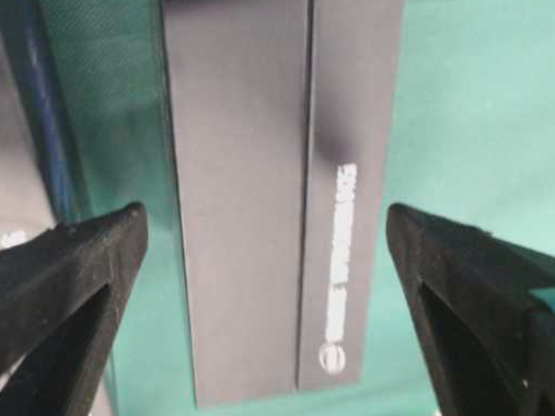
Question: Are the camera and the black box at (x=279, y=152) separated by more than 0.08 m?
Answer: yes

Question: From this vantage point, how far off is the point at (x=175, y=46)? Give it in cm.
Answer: roughly 14.6 cm

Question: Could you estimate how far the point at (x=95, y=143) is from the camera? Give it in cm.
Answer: roughly 24.9 cm

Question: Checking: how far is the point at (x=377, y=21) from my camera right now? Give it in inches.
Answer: roughly 6.1 in

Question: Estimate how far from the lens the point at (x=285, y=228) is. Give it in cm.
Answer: roughly 18.0 cm

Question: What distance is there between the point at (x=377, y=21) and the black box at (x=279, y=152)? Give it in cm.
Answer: roughly 3.8 cm

